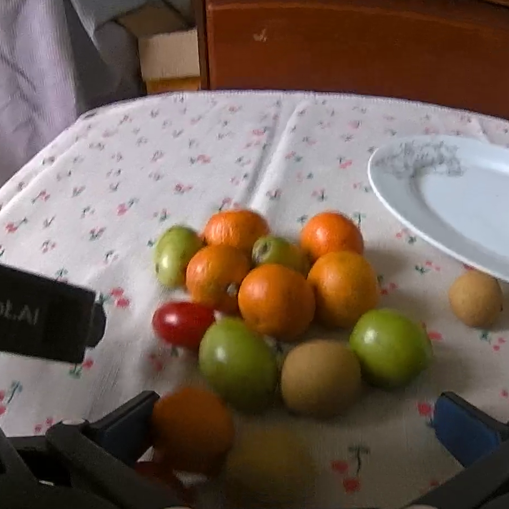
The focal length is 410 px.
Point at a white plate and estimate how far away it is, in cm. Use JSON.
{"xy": [499, 210], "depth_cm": 25.6}
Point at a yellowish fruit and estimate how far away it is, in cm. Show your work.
Pixel: (320, 383)
Opposite edges: (280, 378), (360, 378)
Size in pixels = 360 - 280 = 80 px
True size: about 2.9 cm
Depth = focal length * true size / size in pixels = 410 * 2.9 / 80 = 14.9 cm
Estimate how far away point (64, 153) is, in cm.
32.9
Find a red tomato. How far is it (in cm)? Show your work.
Pixel: (179, 323)
Opposite edges: (176, 345), (188, 302)
Size in pixels = sqrt((188 - 176)^2 + (345 - 302)^2) = 45 px
True size: about 1.9 cm
Depth = focal length * true size / size in pixels = 410 * 1.9 / 45 = 17.3 cm
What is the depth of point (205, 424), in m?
0.126
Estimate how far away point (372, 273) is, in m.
0.176
